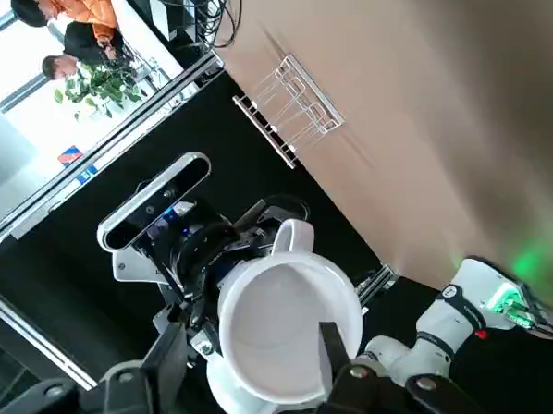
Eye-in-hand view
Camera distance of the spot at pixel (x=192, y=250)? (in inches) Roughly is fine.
11 inches
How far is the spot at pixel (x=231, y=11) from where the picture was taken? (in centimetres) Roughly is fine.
100 centimetres
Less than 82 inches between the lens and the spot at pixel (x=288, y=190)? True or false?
true
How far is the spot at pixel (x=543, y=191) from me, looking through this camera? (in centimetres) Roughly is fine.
61 centimetres
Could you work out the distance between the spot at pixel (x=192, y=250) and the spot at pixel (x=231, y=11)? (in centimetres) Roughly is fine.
93 centimetres
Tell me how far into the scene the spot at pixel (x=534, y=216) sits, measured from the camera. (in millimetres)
668 millimetres
